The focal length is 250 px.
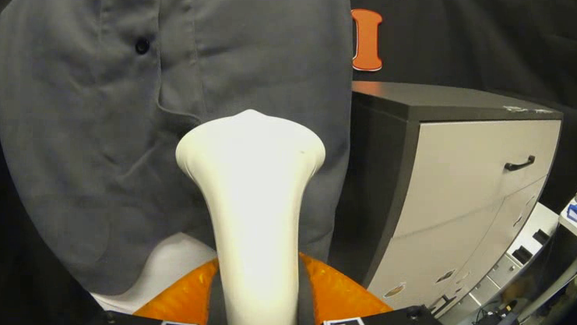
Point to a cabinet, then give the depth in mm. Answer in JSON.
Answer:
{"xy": [459, 192], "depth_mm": 278}

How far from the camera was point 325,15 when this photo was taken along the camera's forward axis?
21.5 centimetres

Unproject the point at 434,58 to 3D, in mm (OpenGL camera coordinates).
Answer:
(784, 607, -1080)

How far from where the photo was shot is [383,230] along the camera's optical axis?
280 millimetres

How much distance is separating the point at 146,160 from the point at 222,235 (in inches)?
5.86

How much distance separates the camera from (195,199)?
0.24 metres

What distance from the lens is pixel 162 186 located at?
0.23m

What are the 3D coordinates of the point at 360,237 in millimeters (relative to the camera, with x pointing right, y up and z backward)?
(101, -118, -331)

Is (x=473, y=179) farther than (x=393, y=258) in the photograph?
No

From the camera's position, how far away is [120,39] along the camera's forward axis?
0.18m

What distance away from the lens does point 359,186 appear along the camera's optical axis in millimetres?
308

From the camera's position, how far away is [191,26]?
7.81 inches

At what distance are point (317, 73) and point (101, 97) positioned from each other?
214 mm

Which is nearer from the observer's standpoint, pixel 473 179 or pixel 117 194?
pixel 117 194

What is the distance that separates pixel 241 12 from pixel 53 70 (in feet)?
0.68

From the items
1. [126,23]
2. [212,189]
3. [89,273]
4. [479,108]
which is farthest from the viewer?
[89,273]

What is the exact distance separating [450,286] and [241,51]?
3.021 ft

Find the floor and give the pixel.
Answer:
[471, 317]

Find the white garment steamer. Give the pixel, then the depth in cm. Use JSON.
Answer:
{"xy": [253, 214], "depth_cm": 12.1}

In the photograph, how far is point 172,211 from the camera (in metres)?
0.24

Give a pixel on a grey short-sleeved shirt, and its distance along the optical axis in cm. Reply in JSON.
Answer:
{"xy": [163, 90], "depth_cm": 20.6}
